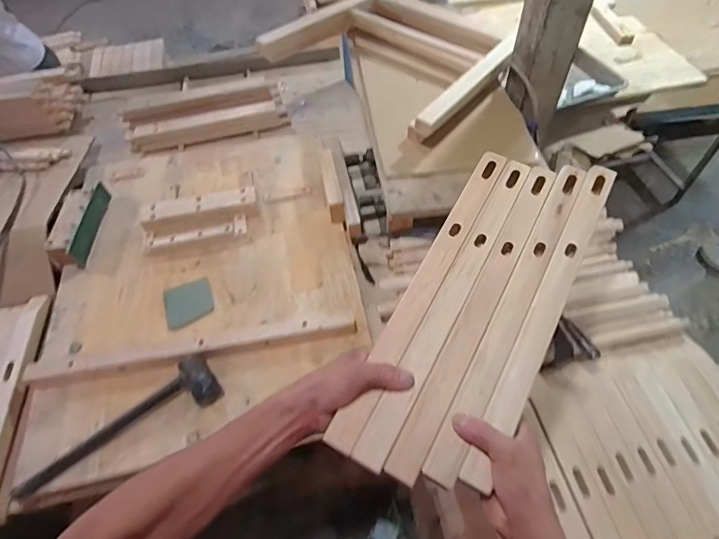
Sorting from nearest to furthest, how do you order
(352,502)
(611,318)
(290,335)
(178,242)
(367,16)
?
(611,318)
(290,335)
(178,242)
(367,16)
(352,502)

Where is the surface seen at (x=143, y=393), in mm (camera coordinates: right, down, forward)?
(-373, 215, 771)

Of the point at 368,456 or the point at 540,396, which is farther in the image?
the point at 540,396

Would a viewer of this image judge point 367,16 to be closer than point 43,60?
Yes

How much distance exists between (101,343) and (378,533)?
3.095 feet

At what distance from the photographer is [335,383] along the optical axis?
1.485 ft

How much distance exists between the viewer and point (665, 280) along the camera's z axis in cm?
173.6

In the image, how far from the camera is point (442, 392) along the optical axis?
0.454 metres

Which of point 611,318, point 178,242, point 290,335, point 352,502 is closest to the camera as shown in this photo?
point 611,318

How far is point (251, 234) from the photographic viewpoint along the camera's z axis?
0.980 meters

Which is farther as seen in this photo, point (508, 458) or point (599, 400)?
point (599, 400)

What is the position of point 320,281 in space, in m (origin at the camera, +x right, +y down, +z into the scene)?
(-0.078, 0.025, 0.900)

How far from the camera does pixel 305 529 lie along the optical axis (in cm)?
134.7

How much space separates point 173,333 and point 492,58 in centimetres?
88.8

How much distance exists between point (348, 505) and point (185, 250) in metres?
0.936

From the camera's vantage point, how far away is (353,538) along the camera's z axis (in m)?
1.314

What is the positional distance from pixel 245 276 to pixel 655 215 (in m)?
1.960

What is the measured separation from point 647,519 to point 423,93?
0.892 metres

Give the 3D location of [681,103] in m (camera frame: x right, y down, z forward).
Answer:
(1.654, -0.852, 2.115)

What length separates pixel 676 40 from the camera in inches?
63.63

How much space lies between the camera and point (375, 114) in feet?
3.120

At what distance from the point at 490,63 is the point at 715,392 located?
757mm

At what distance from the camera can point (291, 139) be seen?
1.211 m
